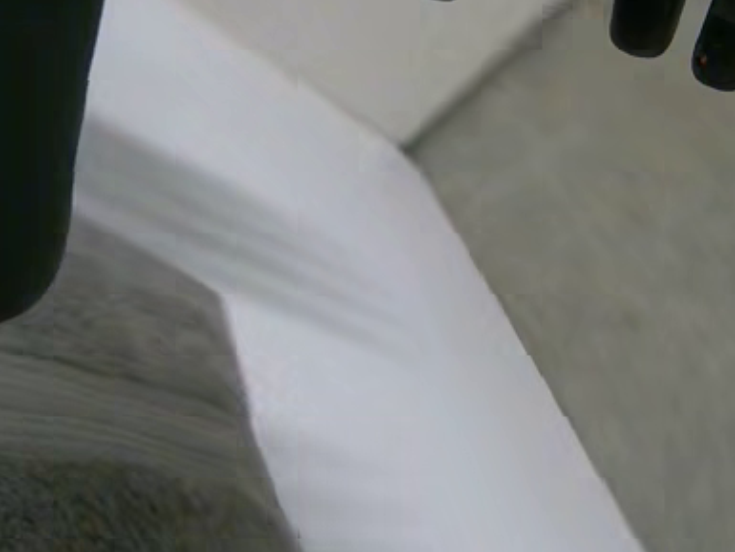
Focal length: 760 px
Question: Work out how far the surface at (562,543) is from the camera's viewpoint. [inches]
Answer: About 20.0in

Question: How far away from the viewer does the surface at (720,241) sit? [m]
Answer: About 0.653m

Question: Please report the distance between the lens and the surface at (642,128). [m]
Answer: About 0.736m

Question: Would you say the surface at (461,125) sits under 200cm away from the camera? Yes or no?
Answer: Yes

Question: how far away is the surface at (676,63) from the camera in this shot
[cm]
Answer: About 73.3cm

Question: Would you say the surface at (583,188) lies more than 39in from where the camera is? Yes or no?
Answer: No

